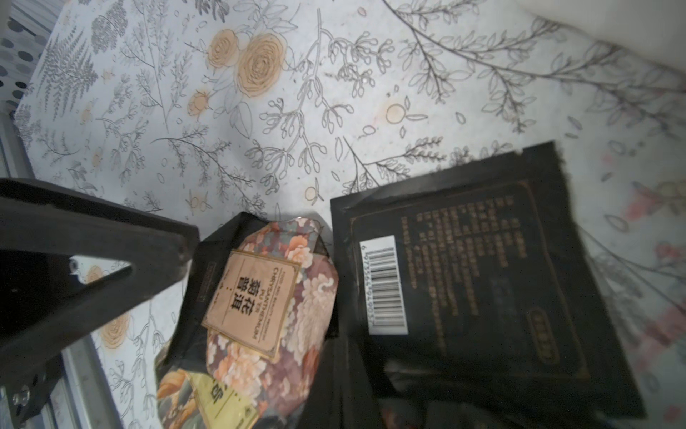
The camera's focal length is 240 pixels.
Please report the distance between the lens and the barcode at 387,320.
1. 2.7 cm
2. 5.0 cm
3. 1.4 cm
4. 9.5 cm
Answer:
4
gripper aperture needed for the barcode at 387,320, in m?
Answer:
0.015 m
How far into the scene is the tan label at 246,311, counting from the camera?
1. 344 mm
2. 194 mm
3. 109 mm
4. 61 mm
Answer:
3
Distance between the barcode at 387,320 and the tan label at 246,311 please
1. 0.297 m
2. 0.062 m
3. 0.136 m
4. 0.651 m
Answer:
2
